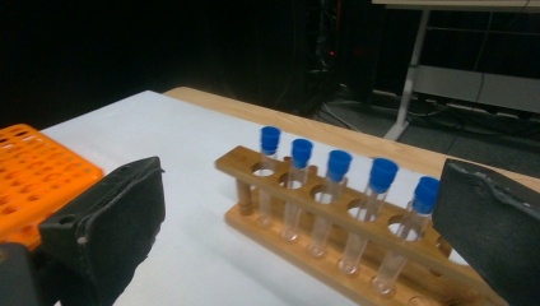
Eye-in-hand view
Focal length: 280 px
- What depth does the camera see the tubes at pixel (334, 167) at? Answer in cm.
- About 19.2 cm from the camera.
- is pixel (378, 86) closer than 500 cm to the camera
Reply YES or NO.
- YES
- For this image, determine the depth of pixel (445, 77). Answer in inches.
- 56.6 in from the camera.
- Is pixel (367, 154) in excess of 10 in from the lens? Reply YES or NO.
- YES
